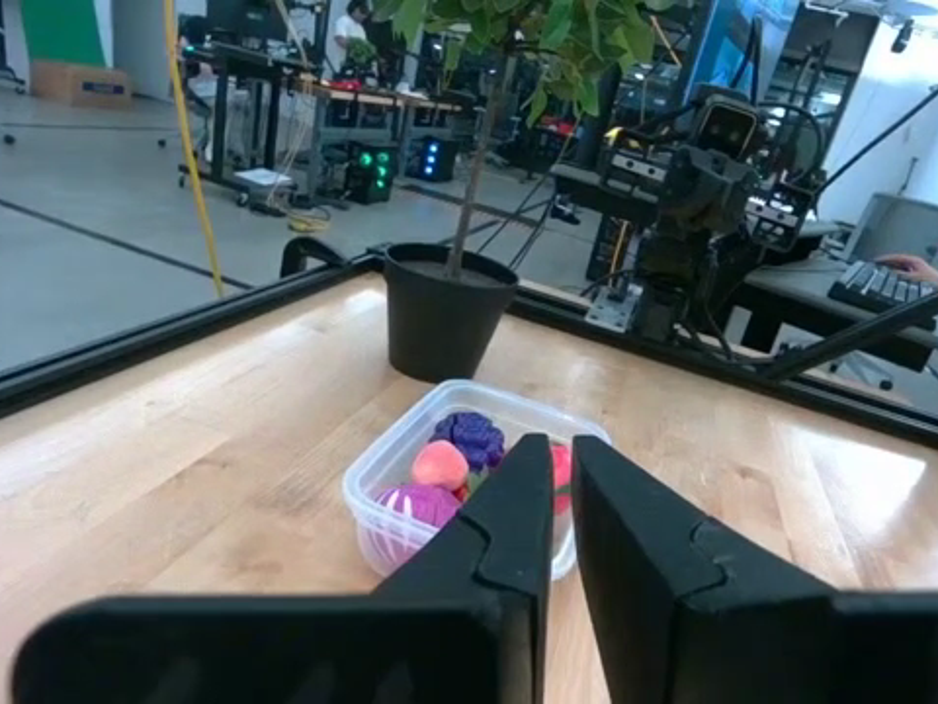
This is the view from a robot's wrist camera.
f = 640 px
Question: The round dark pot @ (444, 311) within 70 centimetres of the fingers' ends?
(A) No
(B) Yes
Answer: B

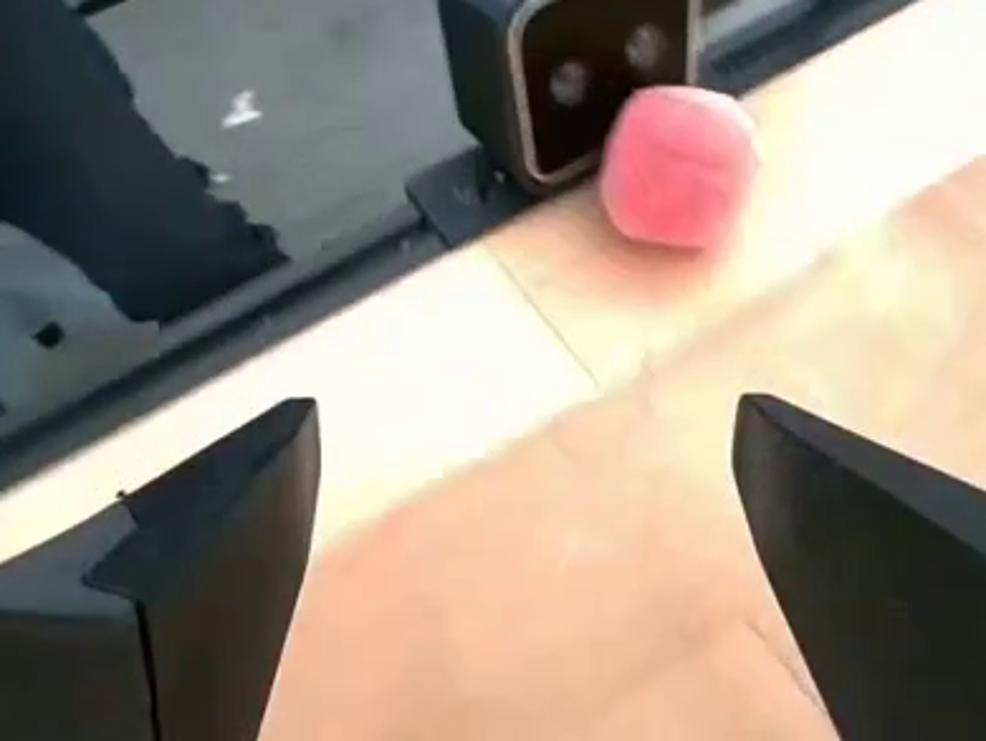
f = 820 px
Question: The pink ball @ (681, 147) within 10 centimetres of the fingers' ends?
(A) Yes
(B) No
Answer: A

